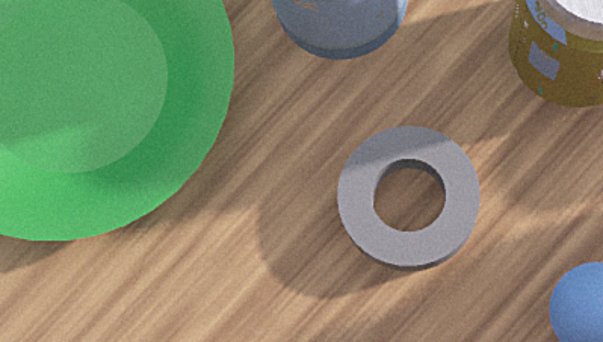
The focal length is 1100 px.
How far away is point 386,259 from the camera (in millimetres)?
465

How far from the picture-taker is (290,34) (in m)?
0.50

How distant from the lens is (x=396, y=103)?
0.50 m

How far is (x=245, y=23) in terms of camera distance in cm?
51.5

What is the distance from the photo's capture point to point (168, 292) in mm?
492

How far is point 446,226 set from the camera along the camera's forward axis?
1.525 feet

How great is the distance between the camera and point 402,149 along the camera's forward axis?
47.4 centimetres
